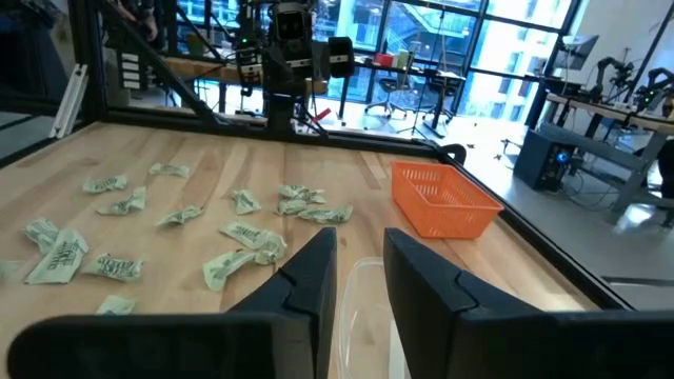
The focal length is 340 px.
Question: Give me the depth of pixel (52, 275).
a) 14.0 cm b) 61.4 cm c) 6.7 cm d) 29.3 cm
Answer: d

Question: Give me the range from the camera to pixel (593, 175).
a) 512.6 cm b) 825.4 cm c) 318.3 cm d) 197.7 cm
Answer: c

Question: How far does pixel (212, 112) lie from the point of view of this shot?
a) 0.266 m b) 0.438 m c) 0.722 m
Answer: c

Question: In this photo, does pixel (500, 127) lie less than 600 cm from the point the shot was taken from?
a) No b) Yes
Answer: b

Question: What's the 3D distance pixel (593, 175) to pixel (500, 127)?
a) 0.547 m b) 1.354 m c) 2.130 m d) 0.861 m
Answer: b

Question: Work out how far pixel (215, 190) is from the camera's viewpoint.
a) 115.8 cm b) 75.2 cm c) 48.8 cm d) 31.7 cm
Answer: c

